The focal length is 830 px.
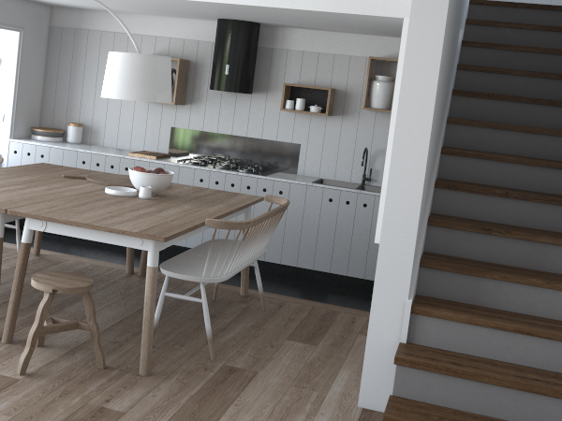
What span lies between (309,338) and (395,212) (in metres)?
1.51

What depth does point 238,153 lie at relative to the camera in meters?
8.16

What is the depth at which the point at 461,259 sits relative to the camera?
184 inches

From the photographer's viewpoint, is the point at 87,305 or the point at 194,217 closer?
the point at 87,305

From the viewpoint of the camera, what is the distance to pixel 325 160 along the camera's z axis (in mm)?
7982

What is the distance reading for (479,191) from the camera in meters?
4.92

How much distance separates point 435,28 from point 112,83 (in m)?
2.00

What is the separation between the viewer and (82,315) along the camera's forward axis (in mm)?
5225

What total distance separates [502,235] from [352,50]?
11.8 ft

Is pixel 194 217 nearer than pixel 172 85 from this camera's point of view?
Yes

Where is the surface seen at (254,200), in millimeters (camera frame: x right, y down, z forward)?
(-192, -72, 5930)

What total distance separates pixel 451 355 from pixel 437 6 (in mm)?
1704

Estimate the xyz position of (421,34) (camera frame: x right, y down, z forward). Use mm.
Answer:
(684, -868, 4080)

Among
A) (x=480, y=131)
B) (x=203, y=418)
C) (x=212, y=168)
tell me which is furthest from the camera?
(x=212, y=168)

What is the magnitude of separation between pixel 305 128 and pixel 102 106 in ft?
7.09

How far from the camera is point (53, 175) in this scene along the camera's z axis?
19.5ft

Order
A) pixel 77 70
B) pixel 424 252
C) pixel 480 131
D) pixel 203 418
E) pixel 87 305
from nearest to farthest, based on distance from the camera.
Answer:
pixel 203 418 → pixel 87 305 → pixel 424 252 → pixel 480 131 → pixel 77 70

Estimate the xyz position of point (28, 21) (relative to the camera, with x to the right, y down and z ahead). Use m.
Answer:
(-2.55, -1.90, 8.06)

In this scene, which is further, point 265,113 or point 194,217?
point 265,113

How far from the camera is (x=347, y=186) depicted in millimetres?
7847

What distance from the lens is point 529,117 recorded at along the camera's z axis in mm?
5611

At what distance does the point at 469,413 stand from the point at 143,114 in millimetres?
5286

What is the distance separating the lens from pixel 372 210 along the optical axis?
736cm
